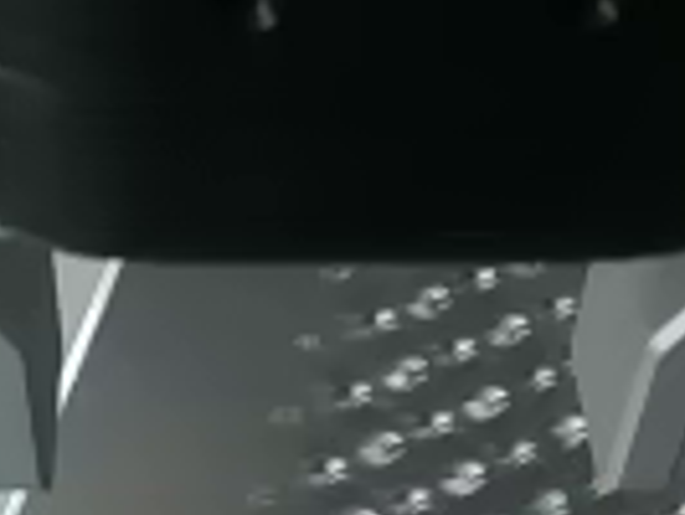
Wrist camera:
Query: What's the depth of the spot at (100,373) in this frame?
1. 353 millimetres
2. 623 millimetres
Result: 1
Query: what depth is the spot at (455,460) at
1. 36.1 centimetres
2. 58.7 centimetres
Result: 1
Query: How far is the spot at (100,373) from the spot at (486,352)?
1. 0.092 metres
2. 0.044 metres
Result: 1
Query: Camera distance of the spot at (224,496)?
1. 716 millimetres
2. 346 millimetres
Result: 2
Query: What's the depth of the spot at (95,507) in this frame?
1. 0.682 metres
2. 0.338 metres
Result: 2
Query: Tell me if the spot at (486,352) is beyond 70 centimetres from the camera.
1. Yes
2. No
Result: 2
